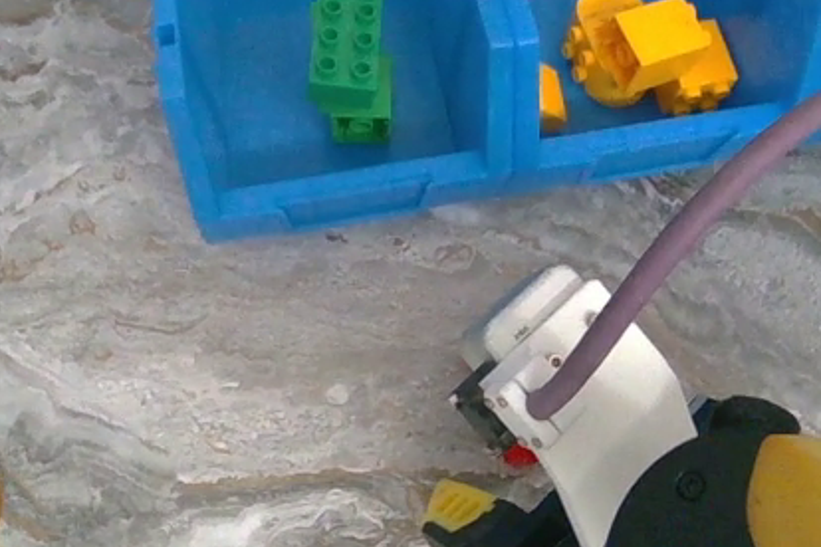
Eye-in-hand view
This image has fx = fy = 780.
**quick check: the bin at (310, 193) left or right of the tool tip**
Left

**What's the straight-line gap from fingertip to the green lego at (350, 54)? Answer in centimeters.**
28.9 cm

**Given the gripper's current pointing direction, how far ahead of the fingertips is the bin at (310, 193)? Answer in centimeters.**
26.3 cm

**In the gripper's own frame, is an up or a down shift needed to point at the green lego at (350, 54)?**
Down

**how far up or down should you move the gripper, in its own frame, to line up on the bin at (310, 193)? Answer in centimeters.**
Down 8.7 cm

